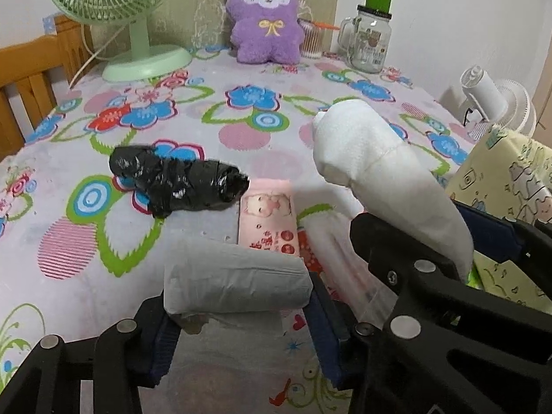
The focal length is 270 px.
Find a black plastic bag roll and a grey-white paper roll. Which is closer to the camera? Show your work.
Black plastic bag roll: at (175, 184), depth ≈ 19.1 cm
Grey-white paper roll: at (237, 282), depth ≈ 9.1 cm
Compare the depths: 9.1 < 19.1
Answer: grey-white paper roll
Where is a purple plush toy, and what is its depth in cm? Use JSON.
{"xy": [267, 19], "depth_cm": 39.6}
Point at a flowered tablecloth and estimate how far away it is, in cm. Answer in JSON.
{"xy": [20, 271], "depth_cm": 15.5}
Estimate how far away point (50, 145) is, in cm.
26.6
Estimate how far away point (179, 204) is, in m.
0.196
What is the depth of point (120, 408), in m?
0.043
